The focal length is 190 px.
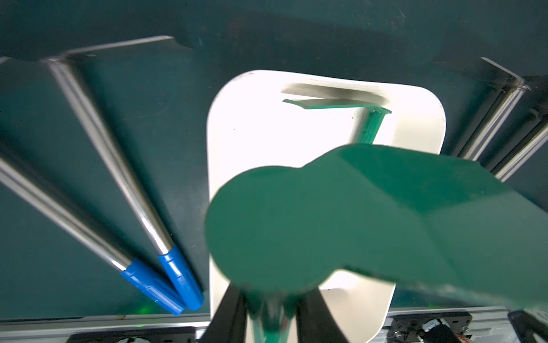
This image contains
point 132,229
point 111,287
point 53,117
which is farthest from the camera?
point 111,287

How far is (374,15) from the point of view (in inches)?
9.22

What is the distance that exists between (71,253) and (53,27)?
0.268 meters

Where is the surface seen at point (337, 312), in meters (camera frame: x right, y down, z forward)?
(0.119, 0.244, 0.343)

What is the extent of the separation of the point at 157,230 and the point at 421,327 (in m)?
0.564

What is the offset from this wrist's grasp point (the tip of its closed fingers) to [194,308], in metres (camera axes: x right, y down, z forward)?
(-0.123, 0.164, 0.213)

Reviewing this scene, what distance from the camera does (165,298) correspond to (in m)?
0.288

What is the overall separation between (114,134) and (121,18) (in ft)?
0.394

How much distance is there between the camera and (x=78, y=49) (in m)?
0.207

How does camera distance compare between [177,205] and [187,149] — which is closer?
[187,149]

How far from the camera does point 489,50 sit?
0.869ft

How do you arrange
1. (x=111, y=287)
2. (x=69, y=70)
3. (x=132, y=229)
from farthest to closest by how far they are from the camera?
1. (x=111, y=287)
2. (x=132, y=229)
3. (x=69, y=70)

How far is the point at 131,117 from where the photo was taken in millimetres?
233

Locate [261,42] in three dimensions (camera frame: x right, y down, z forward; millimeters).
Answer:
(-11, -137, 227)

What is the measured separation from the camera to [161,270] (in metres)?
0.299

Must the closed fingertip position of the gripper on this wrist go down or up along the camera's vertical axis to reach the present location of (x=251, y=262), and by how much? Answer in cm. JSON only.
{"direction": "up", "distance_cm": 2.0}

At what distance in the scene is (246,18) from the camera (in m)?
0.218

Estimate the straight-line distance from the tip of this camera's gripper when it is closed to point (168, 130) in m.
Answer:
0.217

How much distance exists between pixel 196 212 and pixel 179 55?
0.191 metres

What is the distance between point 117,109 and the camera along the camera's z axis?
0.229m

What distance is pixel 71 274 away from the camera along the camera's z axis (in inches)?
11.05

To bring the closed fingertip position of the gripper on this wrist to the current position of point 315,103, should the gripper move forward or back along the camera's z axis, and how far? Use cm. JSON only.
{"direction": "forward", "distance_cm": 12.7}

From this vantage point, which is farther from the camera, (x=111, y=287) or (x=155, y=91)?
(x=111, y=287)

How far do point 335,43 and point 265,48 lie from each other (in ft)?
0.289

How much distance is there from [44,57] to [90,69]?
43mm

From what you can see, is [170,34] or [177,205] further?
[177,205]

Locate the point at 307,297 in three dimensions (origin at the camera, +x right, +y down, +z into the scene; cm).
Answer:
(1.3, 4.5, 7.0)
